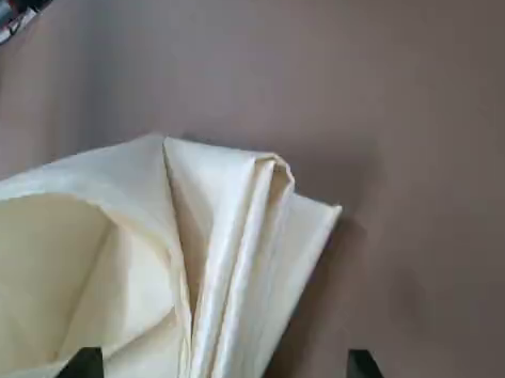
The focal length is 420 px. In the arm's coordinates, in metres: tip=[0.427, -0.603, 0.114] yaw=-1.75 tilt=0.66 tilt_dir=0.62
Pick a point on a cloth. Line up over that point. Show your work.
Cloth: at (166, 252)
Spot straight below the gripper: (331, 355)
Gap right in the picture ~ -0.084 m
Gap up in the picture ~ 0.062 m
Picture right, in the arm's axes = (cos(yaw), sin(yaw)) = (cos(-1.75), sin(-1.75)) = (-0.178, -0.984)
Picture up, in the arm's axes = (-sin(yaw), cos(yaw)) = (0.984, -0.178)
Move = gap right * picture right + gap up * picture up = -0.084 * (-0.178, -0.984) + 0.062 * (0.984, -0.178) = (0.076, 0.072) m
Goal = tip + move = (0.427, -0.603) + (0.076, 0.072) = (0.503, -0.531) m
Length of the move = sqrt(0.076**2 + 0.072**2) = 0.105 m
Lined up to begin with (within 0.02 m)? 0.105 >= 0.02, so no
